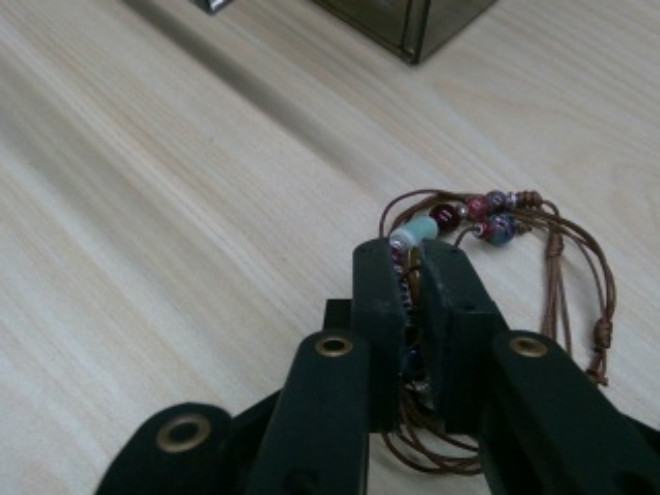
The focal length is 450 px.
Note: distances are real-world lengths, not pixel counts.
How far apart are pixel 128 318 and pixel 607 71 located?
0.20 meters

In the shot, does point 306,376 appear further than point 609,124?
No

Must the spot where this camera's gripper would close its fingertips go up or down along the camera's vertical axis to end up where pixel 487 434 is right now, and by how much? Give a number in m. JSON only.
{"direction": "down", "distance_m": 0.024}

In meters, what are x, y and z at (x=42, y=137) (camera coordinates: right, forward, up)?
(-0.101, 0.165, 0.039)

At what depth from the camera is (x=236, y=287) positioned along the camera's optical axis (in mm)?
139

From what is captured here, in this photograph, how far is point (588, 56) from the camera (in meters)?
0.18

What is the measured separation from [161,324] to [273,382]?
0.122 ft

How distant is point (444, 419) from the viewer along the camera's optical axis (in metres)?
0.08

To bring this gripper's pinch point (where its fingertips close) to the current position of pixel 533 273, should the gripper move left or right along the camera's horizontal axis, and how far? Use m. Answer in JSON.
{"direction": "right", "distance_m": 0.047}

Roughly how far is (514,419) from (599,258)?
10.2cm

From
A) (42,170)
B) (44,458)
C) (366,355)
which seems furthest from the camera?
(42,170)

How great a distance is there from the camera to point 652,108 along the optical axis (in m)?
0.17

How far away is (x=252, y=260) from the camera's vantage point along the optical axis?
0.14m

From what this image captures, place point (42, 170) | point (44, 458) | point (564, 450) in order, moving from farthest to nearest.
point (42, 170)
point (44, 458)
point (564, 450)

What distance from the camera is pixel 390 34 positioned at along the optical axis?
0.570 ft

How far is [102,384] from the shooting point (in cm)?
12.8

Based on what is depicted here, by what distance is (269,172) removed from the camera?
0.516ft

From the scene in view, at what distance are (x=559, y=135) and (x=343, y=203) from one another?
0.287ft

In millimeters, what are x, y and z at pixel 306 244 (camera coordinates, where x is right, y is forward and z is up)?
(-7, 145, 1)

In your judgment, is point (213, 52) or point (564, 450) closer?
point (564, 450)

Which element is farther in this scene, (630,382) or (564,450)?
(630,382)

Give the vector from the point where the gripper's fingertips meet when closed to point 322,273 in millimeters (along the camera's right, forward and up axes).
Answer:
(-20, 30, -2)

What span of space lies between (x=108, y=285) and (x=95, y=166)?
4.6 cm

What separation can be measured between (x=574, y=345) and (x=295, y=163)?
0.11m

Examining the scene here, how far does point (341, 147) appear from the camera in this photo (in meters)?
0.16

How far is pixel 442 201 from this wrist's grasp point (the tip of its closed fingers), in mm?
40

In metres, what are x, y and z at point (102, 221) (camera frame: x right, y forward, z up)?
(-0.073, 0.150, 0.008)
